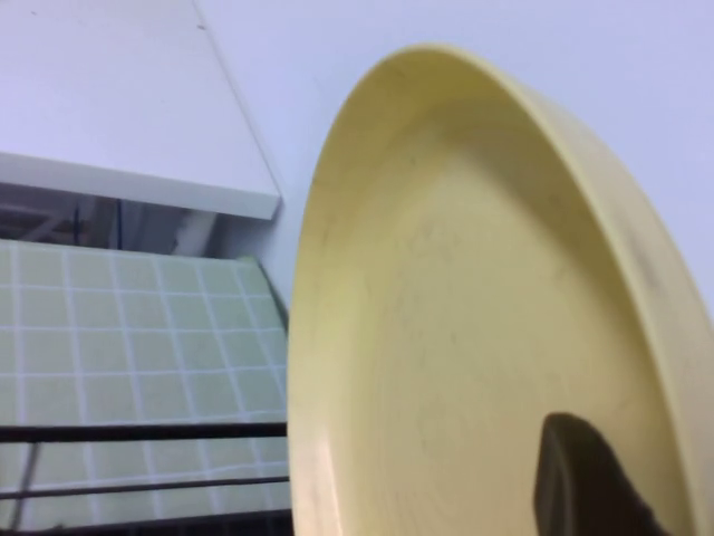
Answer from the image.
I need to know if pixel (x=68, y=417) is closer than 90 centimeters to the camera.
Yes
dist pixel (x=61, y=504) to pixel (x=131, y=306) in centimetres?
19.1
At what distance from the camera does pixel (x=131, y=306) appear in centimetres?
57.3
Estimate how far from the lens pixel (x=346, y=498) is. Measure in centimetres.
24.9
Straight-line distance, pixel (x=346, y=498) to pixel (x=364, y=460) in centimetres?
1.7
